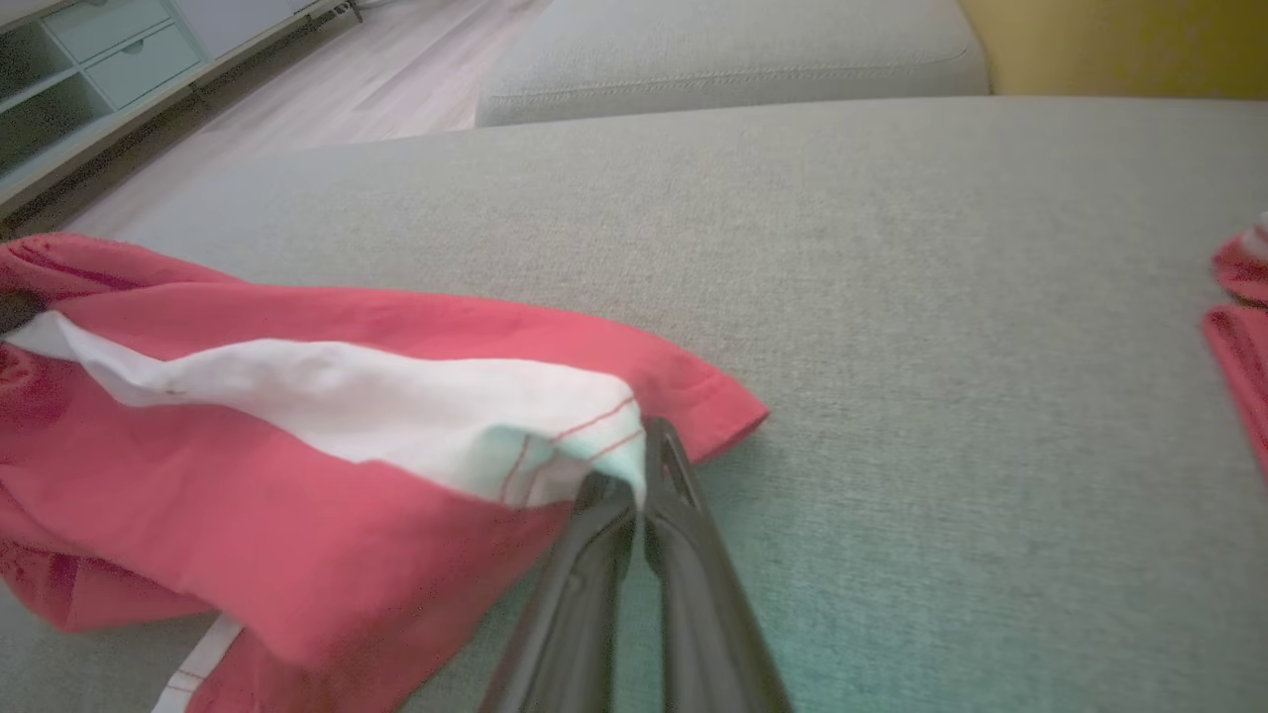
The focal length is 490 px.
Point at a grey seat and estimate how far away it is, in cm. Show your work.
Location: (609, 57)
Opposite edges: (500, 64), (973, 33)
Size in the image = √((973 - 500)² + (64 - 33)²) = 474 px
Real size ≈ 50.0 cm
Depth = focal length × real size / size in the image = 490 × 50.0 / 474 = 51.7 cm
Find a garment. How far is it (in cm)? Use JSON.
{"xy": [301, 454], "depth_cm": 14.1}
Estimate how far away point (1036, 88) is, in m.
0.414
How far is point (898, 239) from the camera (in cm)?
20.8
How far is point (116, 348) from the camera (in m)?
0.162
